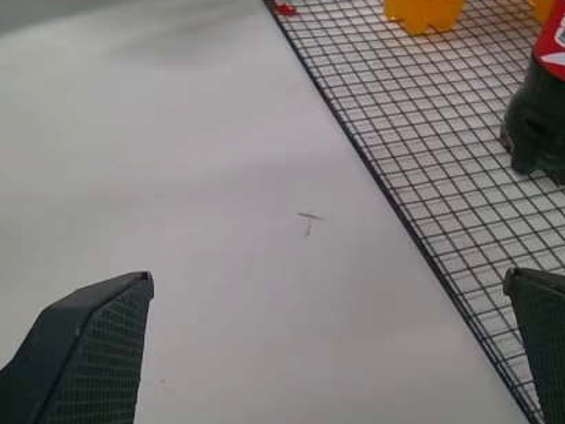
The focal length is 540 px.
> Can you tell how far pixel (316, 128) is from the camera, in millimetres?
342 mm.
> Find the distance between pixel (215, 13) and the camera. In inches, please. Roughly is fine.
17 in.
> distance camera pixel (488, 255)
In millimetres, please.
281 mm.
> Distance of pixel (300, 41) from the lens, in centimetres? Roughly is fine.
41 cm.
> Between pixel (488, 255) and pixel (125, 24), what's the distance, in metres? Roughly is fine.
0.30 m.
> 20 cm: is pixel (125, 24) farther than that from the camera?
Yes.
